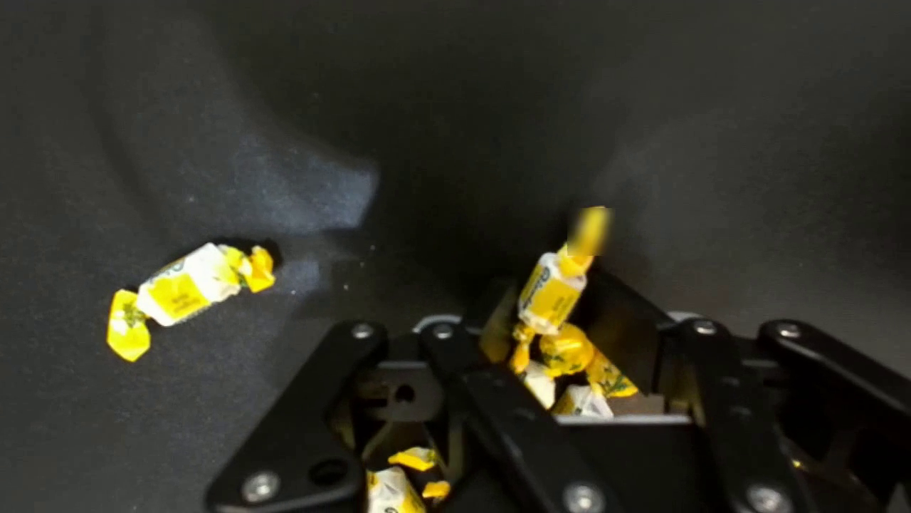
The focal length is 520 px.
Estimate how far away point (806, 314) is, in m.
0.178
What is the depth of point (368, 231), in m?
0.157
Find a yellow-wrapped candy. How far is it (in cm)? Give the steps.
Pixel: (207, 276)
Edges: (108, 336), (265, 249)
Span in the image = sqrt((265 - 108)^2 + (336 - 249)^2) = 179 px
Physical span ≈ 5.1 cm
Depth = focal length * physical span / span in the image = 520 * 5.1 / 179 = 14.8 cm
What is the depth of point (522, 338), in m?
0.123
